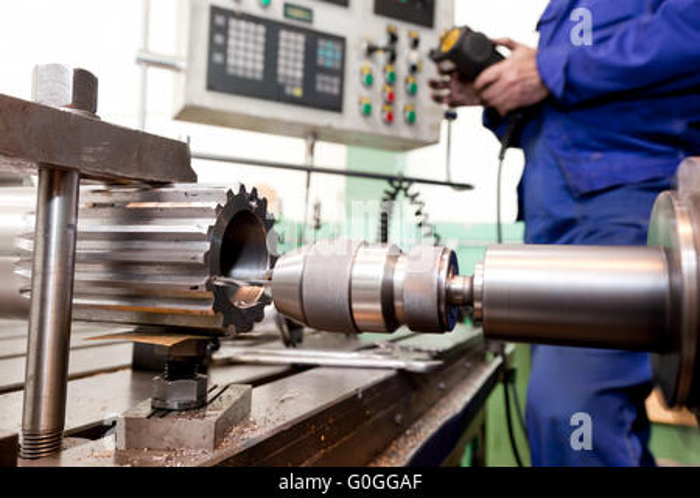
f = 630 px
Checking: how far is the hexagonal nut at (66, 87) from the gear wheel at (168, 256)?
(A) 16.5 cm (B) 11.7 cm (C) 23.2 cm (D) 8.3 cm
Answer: B
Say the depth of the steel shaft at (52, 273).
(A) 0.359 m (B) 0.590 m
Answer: A
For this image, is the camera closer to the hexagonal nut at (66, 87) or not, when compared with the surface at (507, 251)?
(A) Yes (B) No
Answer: B
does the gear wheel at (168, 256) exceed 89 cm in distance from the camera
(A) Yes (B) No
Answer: B
